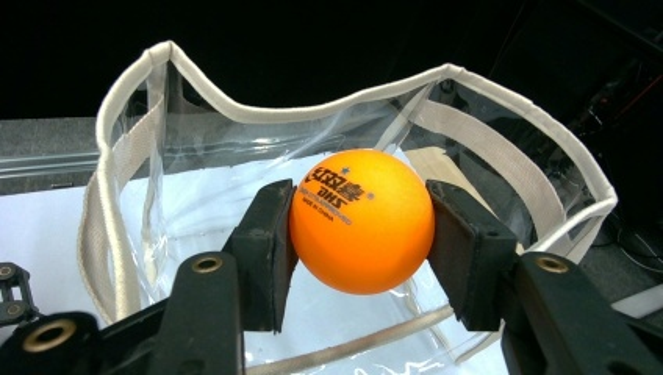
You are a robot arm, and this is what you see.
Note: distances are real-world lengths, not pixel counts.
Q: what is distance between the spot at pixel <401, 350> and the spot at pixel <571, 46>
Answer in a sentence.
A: The spot at pixel <571, 46> lies at a distance from the spot at pixel <401, 350> of about 50.3 inches.
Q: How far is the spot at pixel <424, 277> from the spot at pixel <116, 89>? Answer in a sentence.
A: The actual distance between the spot at pixel <424, 277> and the spot at pixel <116, 89> is close to 12.7 inches.
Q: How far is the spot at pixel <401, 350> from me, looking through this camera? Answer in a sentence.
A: The range from the camera to the spot at pixel <401, 350> is 12.3 inches.
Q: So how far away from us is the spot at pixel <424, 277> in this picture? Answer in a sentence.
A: The camera's distance to the spot at pixel <424, 277> comes out to 14.4 inches.
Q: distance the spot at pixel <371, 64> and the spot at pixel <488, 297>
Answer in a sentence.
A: The Euclidean distance from the spot at pixel <371, 64> to the spot at pixel <488, 297> measures 50.4 inches.
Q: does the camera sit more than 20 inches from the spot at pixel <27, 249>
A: no
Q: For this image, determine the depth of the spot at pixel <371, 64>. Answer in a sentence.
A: In camera coordinates, the spot at pixel <371, 64> has a depth of 49.4 inches.
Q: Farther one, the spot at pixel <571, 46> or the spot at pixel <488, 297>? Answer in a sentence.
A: Of the spot at pixel <571, 46> and the spot at pixel <488, 297>, the one sitting further away is the spot at pixel <571, 46>.
